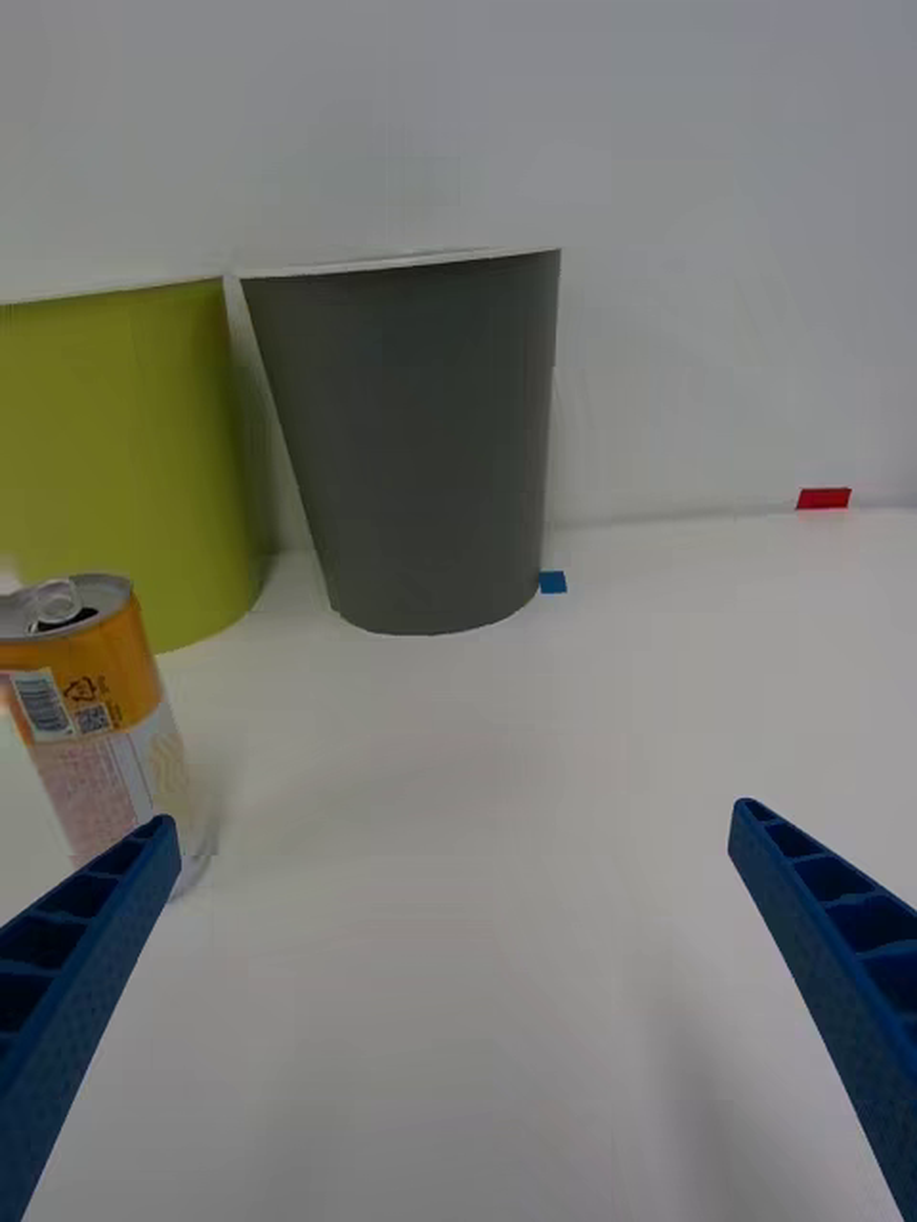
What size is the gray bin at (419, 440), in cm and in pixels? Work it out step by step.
Physical size ≈ 22.3 cm
Edges: (401, 268), (433, 633)
Size in the image = √((433 - 401)² + (633 - 268)²) = 366 px
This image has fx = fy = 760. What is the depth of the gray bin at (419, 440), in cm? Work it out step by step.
Depth = focal length · physical size / size in the image = 760 · 22.3 / 366 = 46.3 cm
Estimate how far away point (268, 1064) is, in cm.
24.4
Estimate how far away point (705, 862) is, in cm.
30.7
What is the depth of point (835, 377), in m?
0.599
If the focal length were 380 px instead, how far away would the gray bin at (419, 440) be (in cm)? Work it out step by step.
Depth = focal length · physical size / size in the image = 380 · 22.3 / 366 = 23.2 cm
